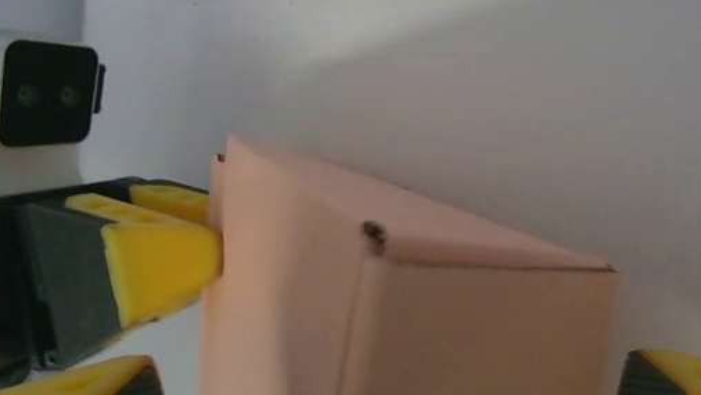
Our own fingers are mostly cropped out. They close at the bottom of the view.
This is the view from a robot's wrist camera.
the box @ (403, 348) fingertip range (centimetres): 2.1
